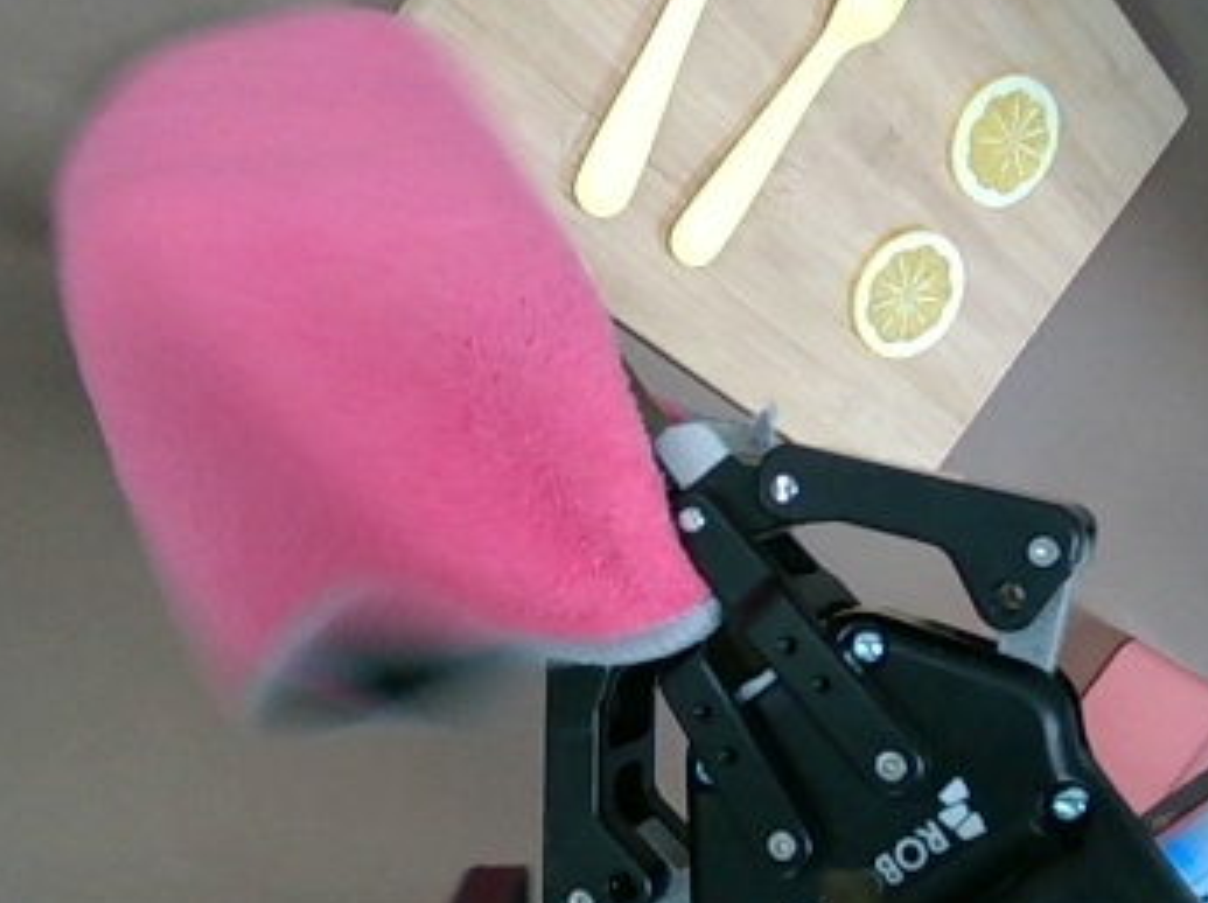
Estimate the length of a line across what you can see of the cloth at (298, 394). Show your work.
True size ≈ 9.6 cm
Endpoints: (115, 462), (595, 286)
Size in pixels = sqrt((595 - 115)^2 + (462 - 286)^2) = 511 px
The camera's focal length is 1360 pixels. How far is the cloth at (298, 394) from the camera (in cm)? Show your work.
Distance = focal length * true size / size in pixels = 1360 * 9.6 / 511 = 25.5 cm
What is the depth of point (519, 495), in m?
0.23
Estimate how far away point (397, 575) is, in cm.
23.1
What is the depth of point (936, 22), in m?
0.56
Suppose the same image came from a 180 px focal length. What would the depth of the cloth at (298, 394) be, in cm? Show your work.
Distance = focal length * true size / size in pixels = 180 * 9.6 / 511 = 3.4 cm
